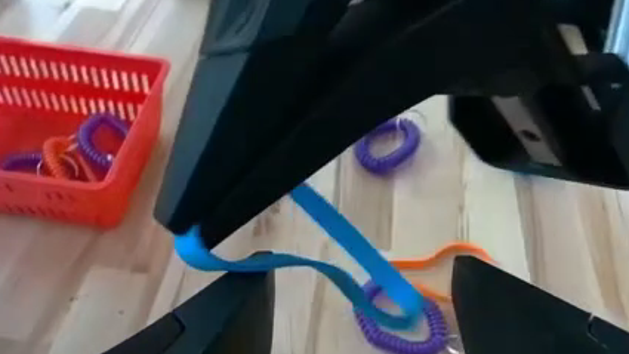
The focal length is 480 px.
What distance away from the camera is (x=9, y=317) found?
0.258 m

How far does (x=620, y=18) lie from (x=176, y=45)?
394 millimetres

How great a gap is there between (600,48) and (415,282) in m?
0.330

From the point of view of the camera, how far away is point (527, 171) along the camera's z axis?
0.157 m

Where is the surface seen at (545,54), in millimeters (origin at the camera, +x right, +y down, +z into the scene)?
(49, -26, 102)

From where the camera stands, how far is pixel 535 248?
31.0cm

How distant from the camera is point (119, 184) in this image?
0.275 meters

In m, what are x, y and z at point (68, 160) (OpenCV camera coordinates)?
(-0.161, -0.010, 0.316)

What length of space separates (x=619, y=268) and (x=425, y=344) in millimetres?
149

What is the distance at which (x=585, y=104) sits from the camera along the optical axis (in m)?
0.123

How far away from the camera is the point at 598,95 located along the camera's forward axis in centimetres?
11.8

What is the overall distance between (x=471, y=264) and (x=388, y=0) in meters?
0.058

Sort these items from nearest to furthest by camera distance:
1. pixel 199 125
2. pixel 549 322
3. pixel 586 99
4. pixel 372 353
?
pixel 549 322 < pixel 199 125 < pixel 586 99 < pixel 372 353

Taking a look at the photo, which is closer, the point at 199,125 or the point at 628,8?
the point at 199,125

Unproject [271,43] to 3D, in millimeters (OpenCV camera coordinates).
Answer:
(-7, -23, 84)

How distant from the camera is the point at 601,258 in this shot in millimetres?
308

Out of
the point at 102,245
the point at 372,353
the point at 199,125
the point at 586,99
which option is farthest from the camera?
the point at 102,245

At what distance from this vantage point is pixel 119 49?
1.369ft

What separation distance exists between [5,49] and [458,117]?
313mm

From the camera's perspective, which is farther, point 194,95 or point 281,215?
point 281,215

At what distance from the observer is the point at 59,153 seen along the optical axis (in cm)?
31.7

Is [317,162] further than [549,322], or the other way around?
[317,162]

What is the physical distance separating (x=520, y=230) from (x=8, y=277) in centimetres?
31.9
